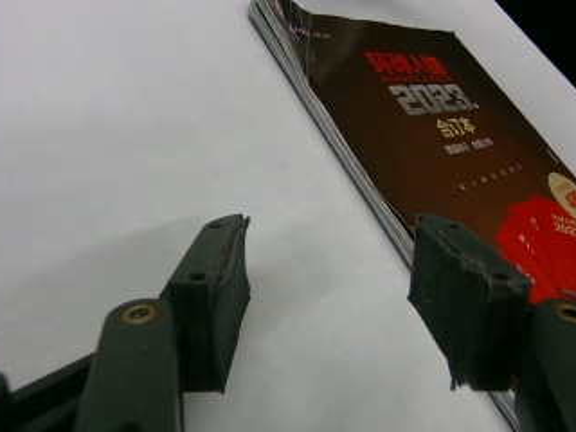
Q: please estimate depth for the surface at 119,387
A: 5.0 centimeters
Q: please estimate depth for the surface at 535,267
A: 19.5 centimeters
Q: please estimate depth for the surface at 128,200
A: 12.5 centimeters
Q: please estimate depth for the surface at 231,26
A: 19.9 centimeters
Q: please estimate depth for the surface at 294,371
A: 11.8 centimeters
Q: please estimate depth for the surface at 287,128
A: 17.6 centimeters
